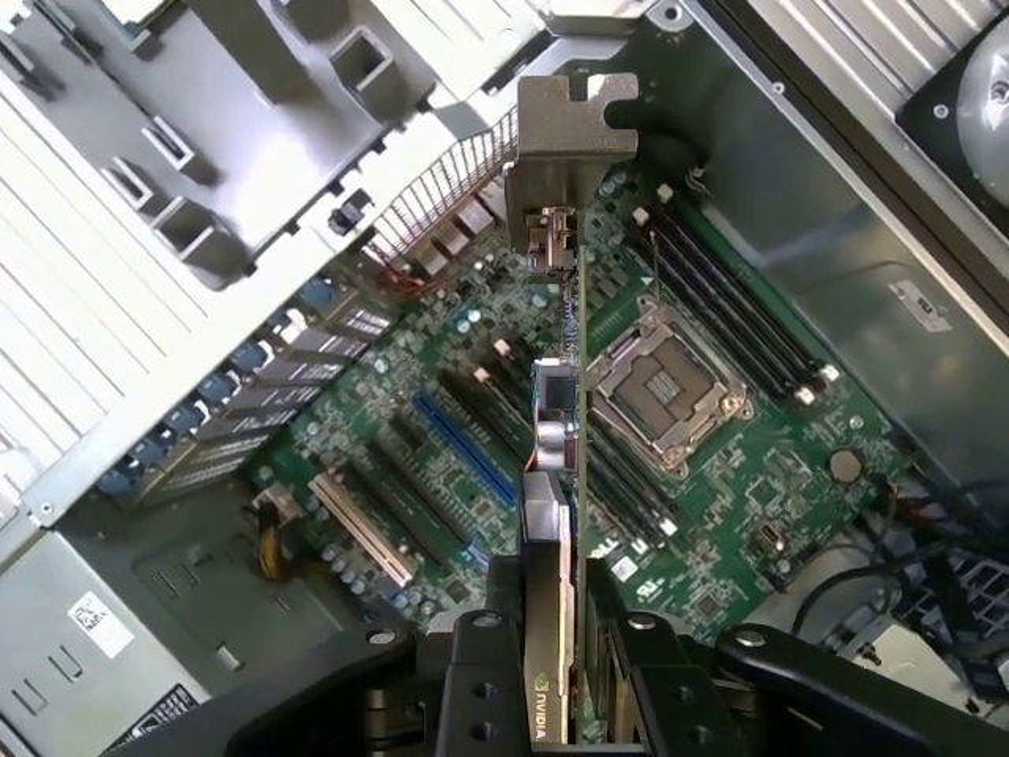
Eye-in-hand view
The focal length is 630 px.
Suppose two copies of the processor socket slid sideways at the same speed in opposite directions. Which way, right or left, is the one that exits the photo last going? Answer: left
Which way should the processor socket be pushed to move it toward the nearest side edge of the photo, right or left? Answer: right
